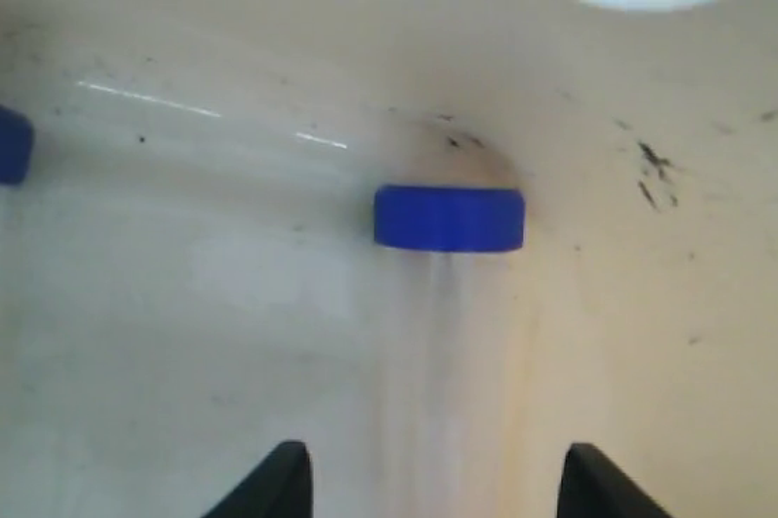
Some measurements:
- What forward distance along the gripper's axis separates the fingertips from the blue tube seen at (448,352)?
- 0.059 m.
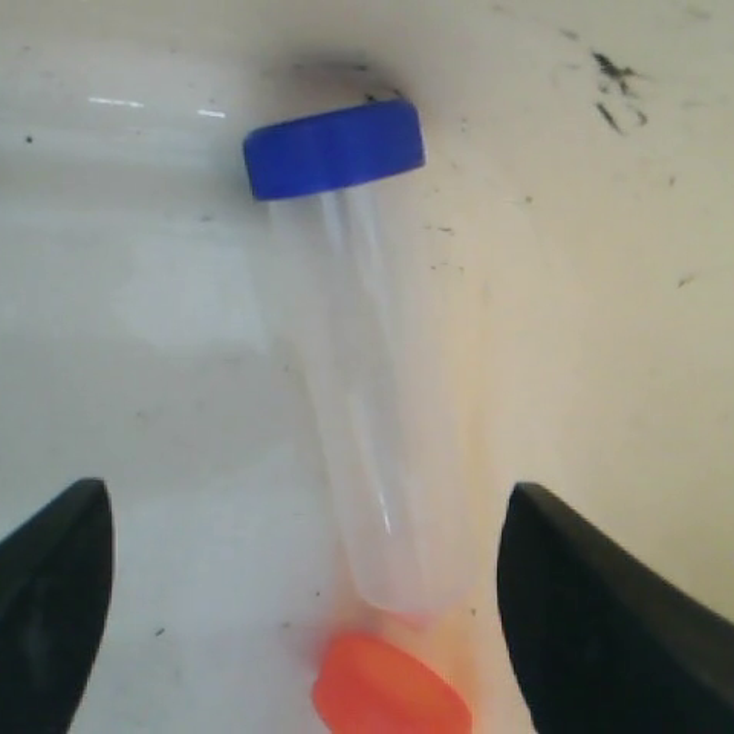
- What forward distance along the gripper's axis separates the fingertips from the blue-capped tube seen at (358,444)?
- 0.048 m.
